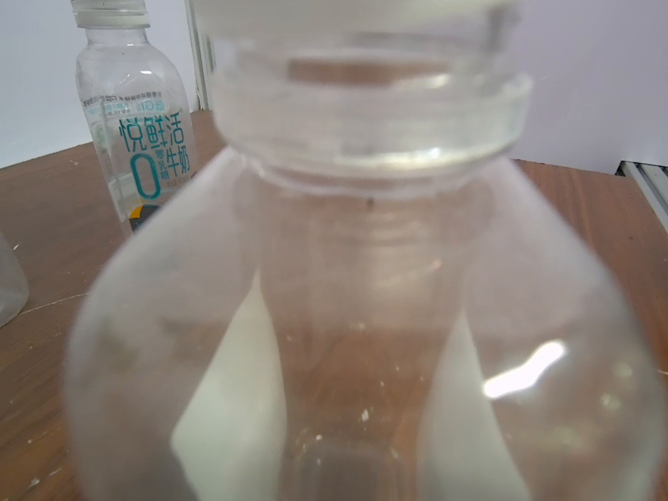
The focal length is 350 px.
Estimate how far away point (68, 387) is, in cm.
18.6
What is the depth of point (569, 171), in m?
0.453
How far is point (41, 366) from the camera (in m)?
0.199
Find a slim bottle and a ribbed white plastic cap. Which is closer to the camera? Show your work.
Slim bottle: pixel (130, 87), depth ≈ 21.8 cm
Ribbed white plastic cap: pixel (102, 6), depth ≈ 19.8 cm
Comparison: 19.8 < 21.8
Answer: ribbed white plastic cap
